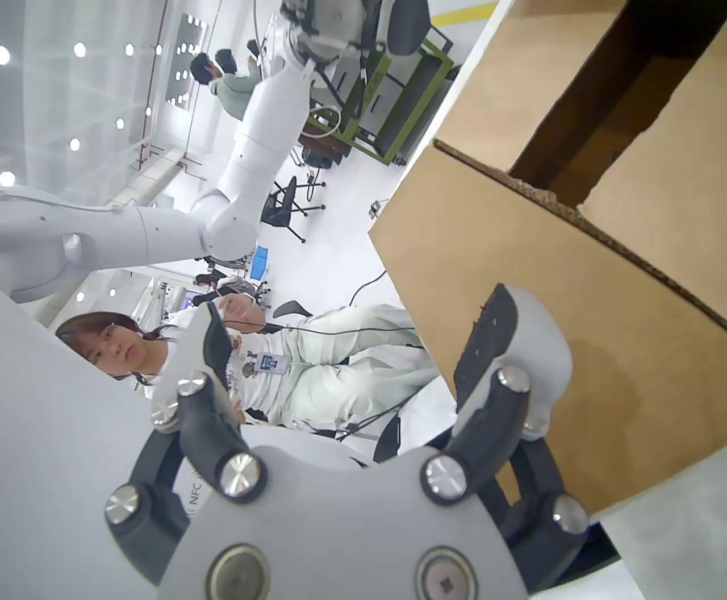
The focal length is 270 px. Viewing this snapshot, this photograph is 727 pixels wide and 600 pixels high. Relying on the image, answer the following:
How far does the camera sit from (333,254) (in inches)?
97.29

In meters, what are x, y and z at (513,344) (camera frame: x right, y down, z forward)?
(0.047, 0.016, 0.076)

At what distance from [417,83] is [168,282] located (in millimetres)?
5188

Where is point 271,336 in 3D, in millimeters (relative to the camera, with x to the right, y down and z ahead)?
(-315, 178, 1065)

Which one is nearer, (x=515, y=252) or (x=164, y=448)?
(x=164, y=448)

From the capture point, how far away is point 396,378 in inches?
31.29

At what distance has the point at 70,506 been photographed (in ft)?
0.547

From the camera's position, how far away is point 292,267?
3436 mm

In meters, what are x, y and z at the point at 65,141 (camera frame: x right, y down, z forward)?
(-4.345, -2.286, 3.765)

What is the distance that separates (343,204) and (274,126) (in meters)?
2.255

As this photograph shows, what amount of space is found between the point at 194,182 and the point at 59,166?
2.111 meters

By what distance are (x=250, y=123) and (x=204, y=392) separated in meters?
0.453

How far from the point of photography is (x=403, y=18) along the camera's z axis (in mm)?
251

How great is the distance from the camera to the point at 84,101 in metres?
3.784

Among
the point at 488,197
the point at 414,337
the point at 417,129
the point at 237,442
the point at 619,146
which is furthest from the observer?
the point at 417,129

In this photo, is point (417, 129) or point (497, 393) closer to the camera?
point (497, 393)

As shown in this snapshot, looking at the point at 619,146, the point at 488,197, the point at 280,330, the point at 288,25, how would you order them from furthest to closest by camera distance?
the point at 280,330 → the point at 288,25 → the point at 619,146 → the point at 488,197

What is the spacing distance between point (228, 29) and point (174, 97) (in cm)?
167.0

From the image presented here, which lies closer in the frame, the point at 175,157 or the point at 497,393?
the point at 497,393

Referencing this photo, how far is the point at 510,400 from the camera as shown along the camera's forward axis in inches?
2.64

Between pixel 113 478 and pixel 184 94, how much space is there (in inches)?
268.85

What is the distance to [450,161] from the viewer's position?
24.8 centimetres

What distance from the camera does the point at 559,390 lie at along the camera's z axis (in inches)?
2.90
